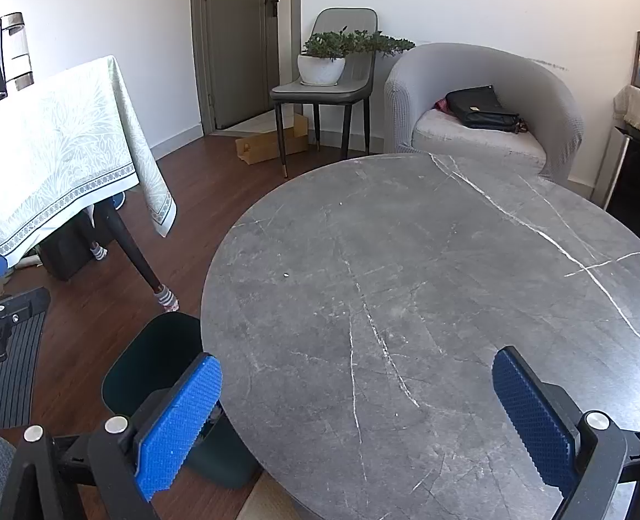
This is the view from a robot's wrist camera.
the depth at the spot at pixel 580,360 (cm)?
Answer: Approx. 17.6 cm.
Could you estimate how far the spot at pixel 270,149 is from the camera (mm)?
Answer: Approx. 1793 mm.
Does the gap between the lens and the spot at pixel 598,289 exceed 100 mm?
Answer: Yep.
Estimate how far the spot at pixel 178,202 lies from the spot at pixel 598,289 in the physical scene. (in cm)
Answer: Approx. 159.9 cm.
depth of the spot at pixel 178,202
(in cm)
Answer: Approx. 149.7 cm.
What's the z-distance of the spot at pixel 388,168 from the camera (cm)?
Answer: Approx. 42.1 cm.
